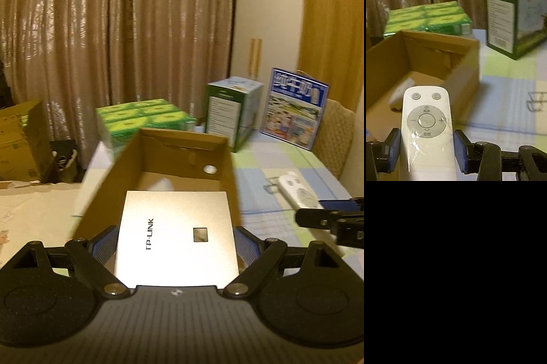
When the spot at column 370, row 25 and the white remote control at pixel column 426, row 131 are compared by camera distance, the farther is the spot at column 370, row 25.
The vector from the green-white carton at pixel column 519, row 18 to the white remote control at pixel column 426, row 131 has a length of 468mm.
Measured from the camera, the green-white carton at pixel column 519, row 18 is 509mm away.
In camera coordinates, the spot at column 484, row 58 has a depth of 608mm.
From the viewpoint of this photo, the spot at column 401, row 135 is 136mm away.
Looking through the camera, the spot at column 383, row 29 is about 1786mm away.
